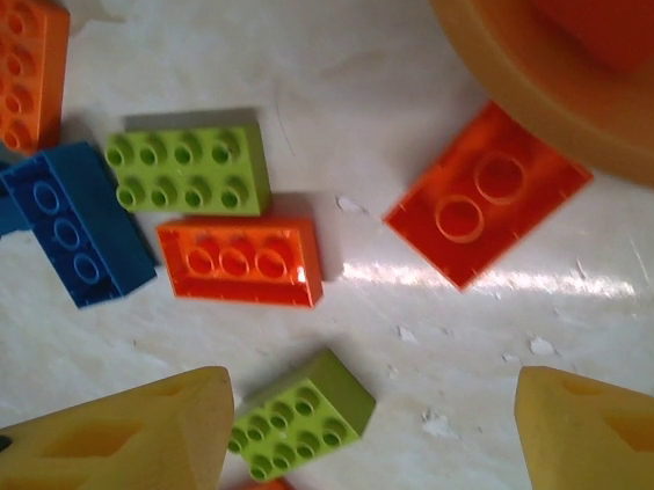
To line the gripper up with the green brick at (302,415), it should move 1 inch left and 3 inches down.
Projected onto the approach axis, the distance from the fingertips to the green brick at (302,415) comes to 2 inches.
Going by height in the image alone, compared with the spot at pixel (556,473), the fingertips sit higher.
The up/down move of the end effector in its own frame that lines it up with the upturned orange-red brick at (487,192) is 1 inch up.
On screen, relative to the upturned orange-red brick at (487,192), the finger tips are lower.
